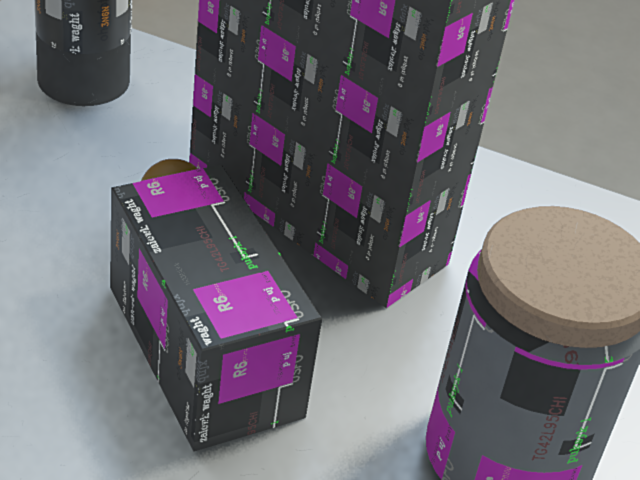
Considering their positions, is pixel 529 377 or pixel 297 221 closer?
pixel 529 377

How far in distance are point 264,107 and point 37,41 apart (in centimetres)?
18.3

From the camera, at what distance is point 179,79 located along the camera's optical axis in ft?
2.838

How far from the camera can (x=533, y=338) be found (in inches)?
21.65

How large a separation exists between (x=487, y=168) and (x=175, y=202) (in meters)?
0.250

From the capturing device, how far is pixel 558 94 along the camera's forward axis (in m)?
2.589

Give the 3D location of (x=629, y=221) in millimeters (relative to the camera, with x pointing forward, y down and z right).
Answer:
(808, -11, 192)

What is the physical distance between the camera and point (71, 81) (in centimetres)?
81.8

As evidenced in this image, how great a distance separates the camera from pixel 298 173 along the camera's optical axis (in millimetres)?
726

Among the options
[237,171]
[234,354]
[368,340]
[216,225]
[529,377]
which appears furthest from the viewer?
[237,171]

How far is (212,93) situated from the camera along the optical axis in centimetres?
74.9

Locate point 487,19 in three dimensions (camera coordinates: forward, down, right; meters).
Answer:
(0.630, -0.107, 0.081)

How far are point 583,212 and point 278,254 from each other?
5.87 inches

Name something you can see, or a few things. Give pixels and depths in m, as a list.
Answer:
- box [212, 305]: 0.608 m

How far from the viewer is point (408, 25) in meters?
0.618

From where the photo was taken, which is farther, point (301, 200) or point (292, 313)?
point (301, 200)

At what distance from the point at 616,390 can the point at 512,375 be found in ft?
0.159

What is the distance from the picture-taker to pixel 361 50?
2.126 ft
